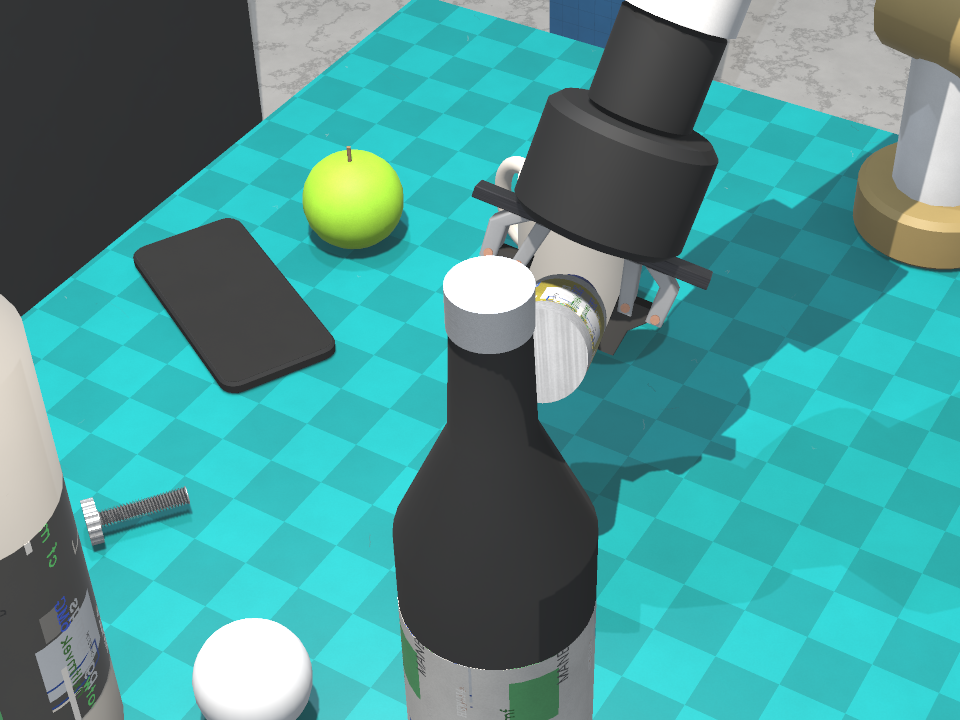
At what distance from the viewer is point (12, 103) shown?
7.324 ft

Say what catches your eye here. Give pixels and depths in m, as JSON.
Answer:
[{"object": "ball", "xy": [252, 673], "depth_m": 0.756}, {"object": "bolt", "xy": [128, 511], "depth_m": 0.879}]

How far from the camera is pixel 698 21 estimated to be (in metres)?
0.75

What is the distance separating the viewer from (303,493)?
906 millimetres

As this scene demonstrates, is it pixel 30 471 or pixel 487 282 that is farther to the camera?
pixel 30 471

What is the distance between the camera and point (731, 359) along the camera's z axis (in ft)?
3.21

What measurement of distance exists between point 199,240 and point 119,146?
4.767 feet

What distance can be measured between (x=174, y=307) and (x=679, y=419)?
0.30m

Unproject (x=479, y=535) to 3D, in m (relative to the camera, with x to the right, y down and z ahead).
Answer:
(0.000, 0.061, 0.597)

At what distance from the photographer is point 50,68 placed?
227.3 cm

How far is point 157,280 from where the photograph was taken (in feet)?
3.38

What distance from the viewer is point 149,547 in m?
0.88

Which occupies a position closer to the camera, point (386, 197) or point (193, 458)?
point (193, 458)

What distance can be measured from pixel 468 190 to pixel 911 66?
0.29 meters

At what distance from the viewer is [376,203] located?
102.7cm

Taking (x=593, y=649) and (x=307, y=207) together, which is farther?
(x=307, y=207)

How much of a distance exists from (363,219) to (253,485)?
0.20 m

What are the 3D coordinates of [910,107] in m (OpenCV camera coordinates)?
(0.251, -0.147, 1.001)
